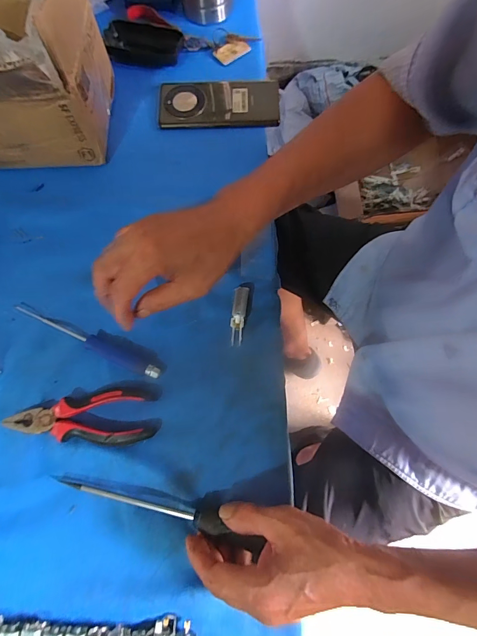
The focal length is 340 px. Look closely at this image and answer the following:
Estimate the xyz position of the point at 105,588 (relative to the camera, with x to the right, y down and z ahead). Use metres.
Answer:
(-0.128, 0.259, 0.330)

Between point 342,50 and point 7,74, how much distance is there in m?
0.890

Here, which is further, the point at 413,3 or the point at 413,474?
the point at 413,3

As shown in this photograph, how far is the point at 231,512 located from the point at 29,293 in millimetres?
331

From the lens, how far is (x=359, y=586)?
26.4 cm

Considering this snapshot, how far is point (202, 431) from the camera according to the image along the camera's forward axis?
366 millimetres

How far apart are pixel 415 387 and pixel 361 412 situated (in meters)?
0.124

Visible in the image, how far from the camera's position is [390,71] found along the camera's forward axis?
0.958 feet

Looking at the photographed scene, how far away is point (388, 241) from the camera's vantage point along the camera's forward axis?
518 mm

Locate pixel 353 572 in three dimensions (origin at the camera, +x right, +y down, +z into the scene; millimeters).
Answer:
(89, 197, 266)

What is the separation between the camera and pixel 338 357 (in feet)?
3.290

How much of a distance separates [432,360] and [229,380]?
0.693 ft

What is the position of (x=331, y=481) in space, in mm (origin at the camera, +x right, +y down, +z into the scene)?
(133, 235, 495)

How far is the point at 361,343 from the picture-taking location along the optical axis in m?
0.503

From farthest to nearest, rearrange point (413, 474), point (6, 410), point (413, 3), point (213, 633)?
point (413, 3) > point (413, 474) > point (6, 410) > point (213, 633)

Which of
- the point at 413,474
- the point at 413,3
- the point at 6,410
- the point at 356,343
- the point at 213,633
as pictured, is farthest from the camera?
the point at 413,3

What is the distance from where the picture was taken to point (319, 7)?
79.1 cm

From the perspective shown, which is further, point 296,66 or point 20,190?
point 296,66

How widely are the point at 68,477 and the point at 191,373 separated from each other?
0.536ft

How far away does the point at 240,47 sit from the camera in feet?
1.624

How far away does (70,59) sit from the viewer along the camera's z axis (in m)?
0.358

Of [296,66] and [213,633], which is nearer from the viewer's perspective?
[213,633]

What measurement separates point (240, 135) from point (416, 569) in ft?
1.639
